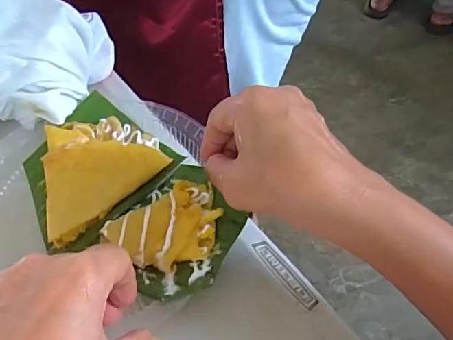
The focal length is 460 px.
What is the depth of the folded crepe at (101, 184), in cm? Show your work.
Opposite edges: (66, 123), (66, 244)
Actual size ≈ 9.6 cm
Size in pixels = 244 - 123 = 121 px
Distance from the camera = focal length × actual size / size in pixels = 460 × 9.6 / 121 = 36.5 cm
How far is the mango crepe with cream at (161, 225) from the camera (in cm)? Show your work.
Opposite edges: (110, 242), (209, 182)
Actual size ≈ 8.1 cm
Size in pixels = √((209 - 110)² + (242 - 182)²) = 116 px
Distance from the camera = focal length × actual size / size in pixels = 460 × 8.1 / 116 = 32.1 cm
